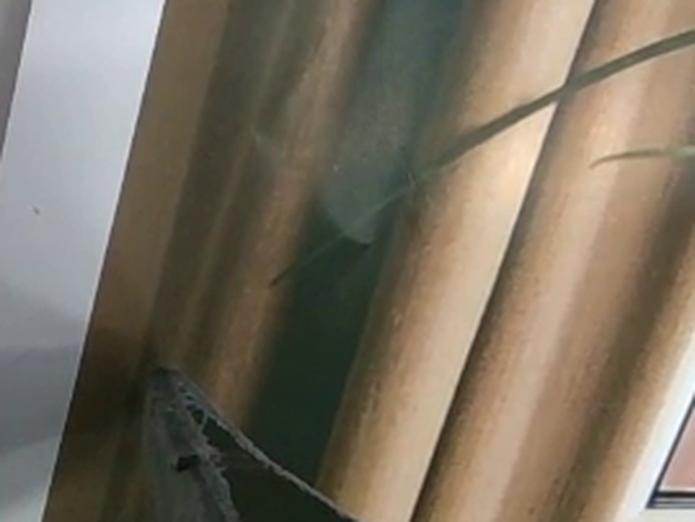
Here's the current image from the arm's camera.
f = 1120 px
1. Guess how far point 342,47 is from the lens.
It's 14.8 cm away.
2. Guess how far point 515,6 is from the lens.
It's 15.9 cm away.
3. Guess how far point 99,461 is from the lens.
It's 15.4 cm away.
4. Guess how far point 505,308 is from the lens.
It's 18.0 cm away.
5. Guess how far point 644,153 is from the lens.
It's 18.1 cm away.
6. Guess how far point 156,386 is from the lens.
It's 12.9 cm away.
